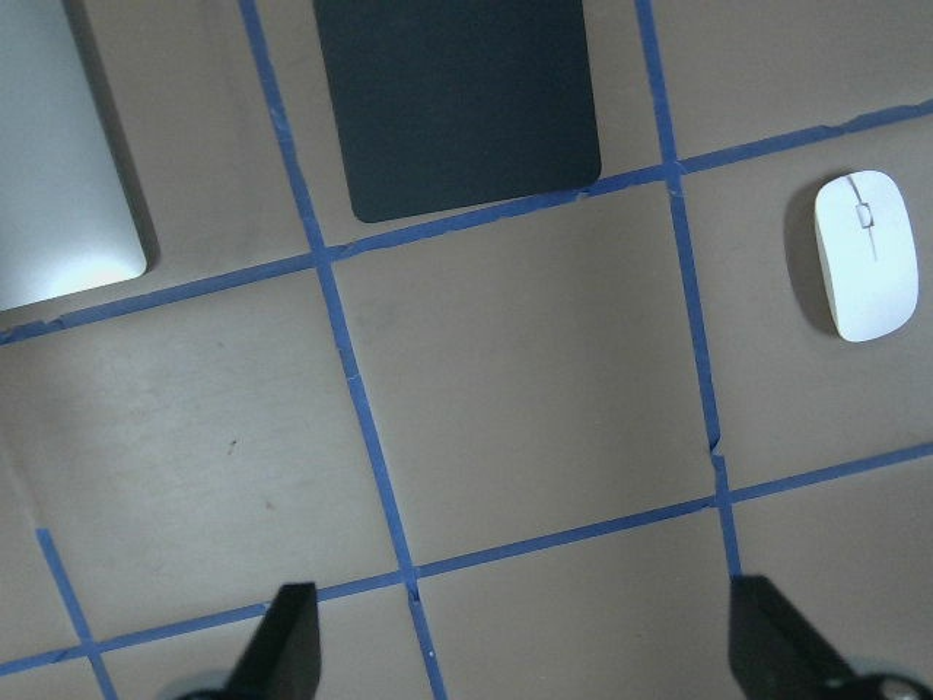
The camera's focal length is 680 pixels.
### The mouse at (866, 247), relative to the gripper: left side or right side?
right

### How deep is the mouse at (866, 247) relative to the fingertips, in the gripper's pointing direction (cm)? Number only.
28.8

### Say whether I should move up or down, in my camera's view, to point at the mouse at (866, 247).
up

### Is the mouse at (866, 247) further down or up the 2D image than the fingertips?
up

